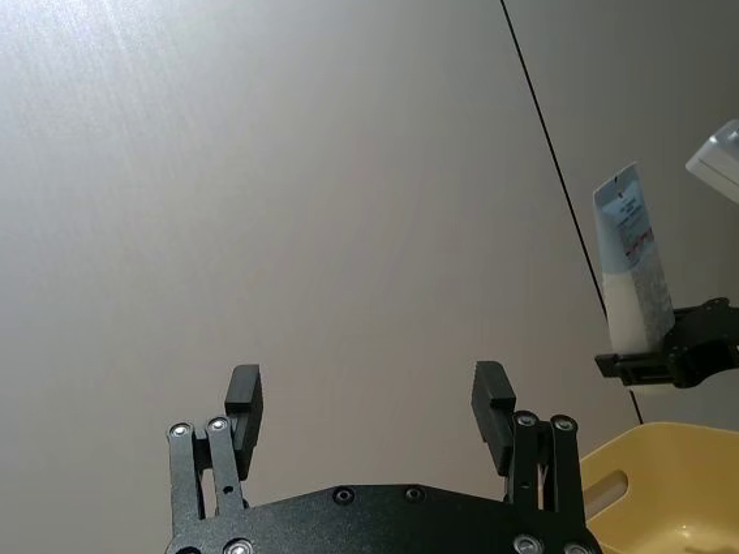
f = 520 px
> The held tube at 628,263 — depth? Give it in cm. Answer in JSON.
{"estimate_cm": 37.3}
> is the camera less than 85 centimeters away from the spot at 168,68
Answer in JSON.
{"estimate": true}
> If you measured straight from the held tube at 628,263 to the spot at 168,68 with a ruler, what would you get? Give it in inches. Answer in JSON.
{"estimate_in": 15.7}
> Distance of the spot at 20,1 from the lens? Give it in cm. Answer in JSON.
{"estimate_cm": 39.2}
